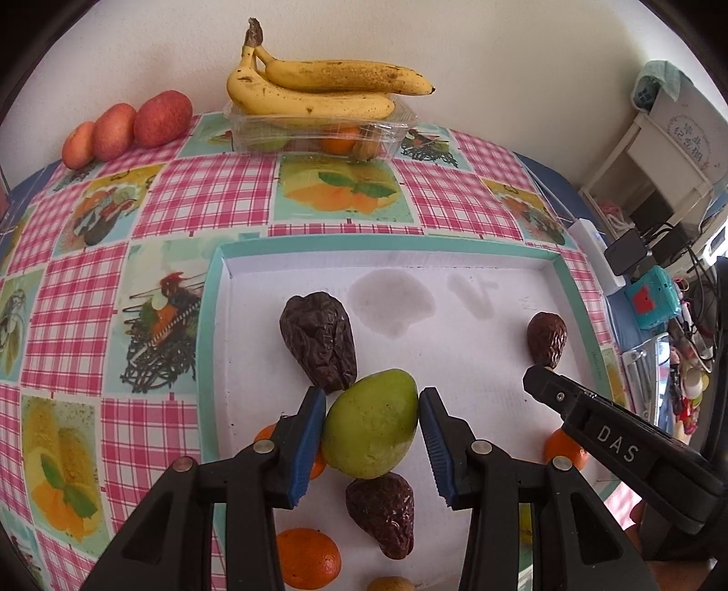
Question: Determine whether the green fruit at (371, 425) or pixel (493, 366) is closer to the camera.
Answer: The green fruit at (371, 425)

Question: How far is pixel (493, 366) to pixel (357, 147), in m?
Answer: Roughly 0.232m

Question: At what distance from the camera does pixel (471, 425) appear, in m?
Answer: Roughly 0.162m

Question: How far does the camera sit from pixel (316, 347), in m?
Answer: Roughly 0.134m

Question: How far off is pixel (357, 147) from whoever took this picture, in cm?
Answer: Roughly 23.8cm

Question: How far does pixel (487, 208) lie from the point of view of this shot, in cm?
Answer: Roughly 25.8cm

